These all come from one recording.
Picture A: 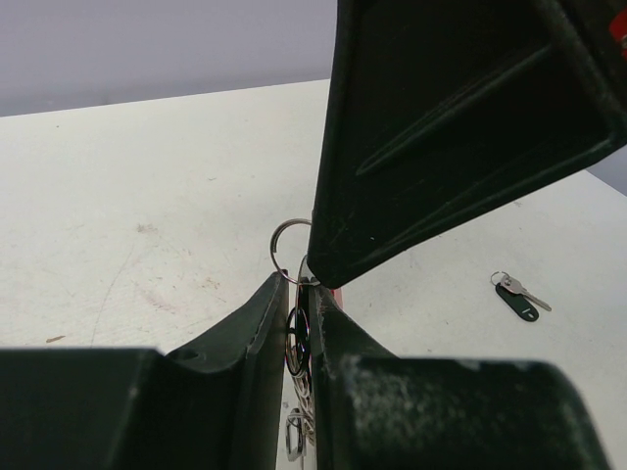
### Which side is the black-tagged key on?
right

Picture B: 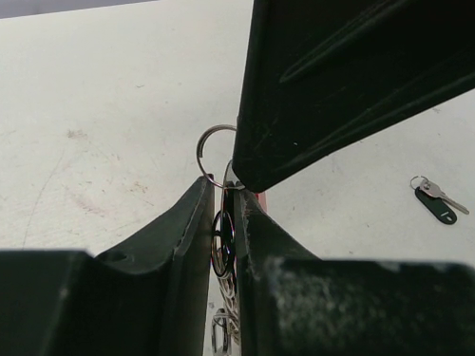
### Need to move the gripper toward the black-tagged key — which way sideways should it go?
right

